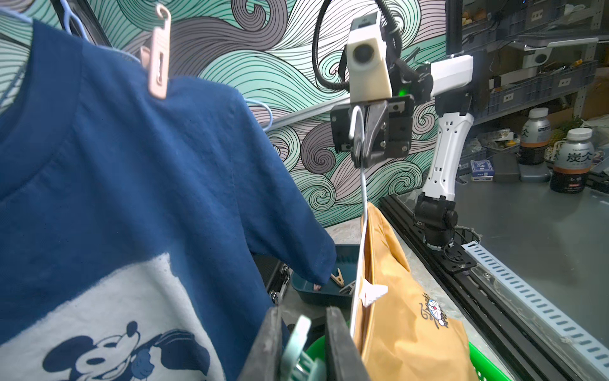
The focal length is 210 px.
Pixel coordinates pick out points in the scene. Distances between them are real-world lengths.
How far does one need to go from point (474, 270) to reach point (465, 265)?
0.060 ft

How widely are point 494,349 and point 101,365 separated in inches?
22.63

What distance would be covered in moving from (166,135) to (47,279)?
0.13 meters

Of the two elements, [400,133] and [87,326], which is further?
[400,133]

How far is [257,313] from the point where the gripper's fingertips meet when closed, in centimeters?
20.9

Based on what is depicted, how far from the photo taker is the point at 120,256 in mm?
185

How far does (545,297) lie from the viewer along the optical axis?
0.40 meters

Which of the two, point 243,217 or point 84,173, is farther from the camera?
point 243,217

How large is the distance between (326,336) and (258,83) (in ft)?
2.50

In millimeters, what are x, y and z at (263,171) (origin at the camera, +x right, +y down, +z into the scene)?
(-45, -25, 253)

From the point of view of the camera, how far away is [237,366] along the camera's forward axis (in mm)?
280

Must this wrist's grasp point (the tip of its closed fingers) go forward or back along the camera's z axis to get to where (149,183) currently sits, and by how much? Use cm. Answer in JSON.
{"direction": "forward", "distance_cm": 9.3}

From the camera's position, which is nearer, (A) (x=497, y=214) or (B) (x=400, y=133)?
(B) (x=400, y=133)

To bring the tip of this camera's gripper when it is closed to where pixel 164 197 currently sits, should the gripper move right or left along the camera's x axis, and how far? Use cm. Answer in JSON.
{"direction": "left", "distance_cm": 12.6}

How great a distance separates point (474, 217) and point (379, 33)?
2.049 ft

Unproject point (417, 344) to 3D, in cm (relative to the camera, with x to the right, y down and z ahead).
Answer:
(12.6, 15.2, 23.1)

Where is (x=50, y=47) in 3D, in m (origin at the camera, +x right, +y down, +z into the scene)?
(-0.168, -0.093, 0.144)

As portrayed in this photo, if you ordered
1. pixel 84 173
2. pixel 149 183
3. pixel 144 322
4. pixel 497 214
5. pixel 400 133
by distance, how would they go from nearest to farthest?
pixel 84 173, pixel 149 183, pixel 144 322, pixel 400 133, pixel 497 214

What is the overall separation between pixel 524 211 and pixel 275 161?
2.363ft

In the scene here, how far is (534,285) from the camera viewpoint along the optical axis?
0.43 metres

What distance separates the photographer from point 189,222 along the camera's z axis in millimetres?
213

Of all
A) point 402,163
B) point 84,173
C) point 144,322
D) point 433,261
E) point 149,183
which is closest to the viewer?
point 84,173

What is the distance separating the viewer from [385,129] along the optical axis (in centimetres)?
25.7

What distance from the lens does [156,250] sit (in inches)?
7.81

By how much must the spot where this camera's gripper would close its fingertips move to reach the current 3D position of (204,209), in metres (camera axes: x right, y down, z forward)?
(-0.098, -0.037, 0.124)

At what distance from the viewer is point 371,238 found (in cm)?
26.8

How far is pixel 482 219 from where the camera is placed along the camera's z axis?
23.81 inches
